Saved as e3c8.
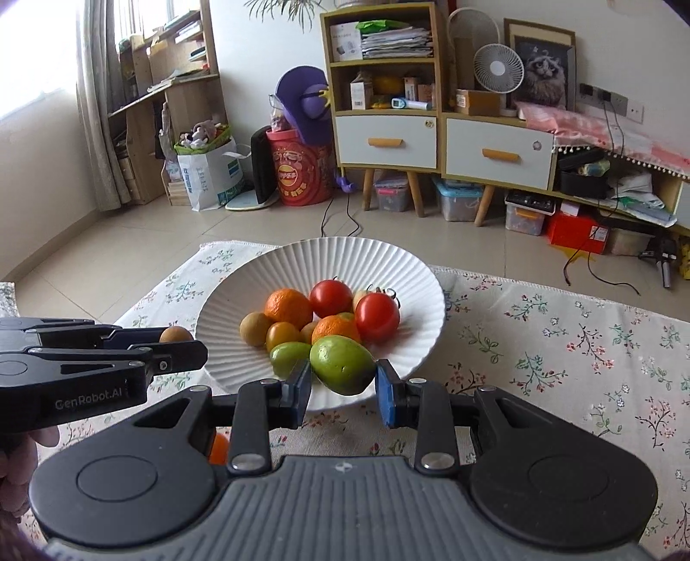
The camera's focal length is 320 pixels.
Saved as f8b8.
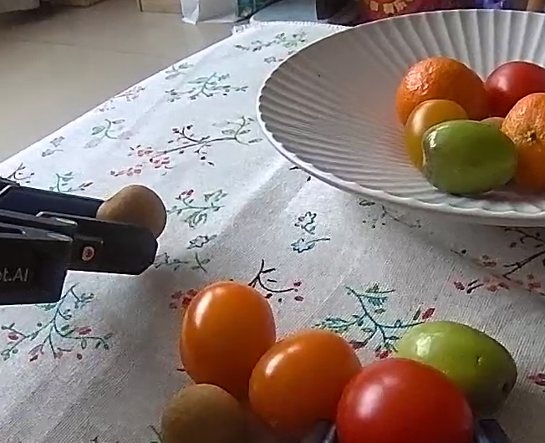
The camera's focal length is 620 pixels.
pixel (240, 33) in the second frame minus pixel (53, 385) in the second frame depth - 10.7 inches
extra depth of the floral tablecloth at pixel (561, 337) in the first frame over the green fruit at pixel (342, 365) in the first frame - 4.6 inches
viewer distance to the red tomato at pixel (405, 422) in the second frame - 4.7 inches
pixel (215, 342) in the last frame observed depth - 7.1 inches
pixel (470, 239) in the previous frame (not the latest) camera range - 39.7 inches
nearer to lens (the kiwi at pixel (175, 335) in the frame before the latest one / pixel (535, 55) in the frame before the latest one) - The kiwi at pixel (175, 335) in the frame before the latest one
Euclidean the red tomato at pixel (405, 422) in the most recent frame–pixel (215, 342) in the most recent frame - 2.9 inches
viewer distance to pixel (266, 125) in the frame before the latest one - 55.4 inches
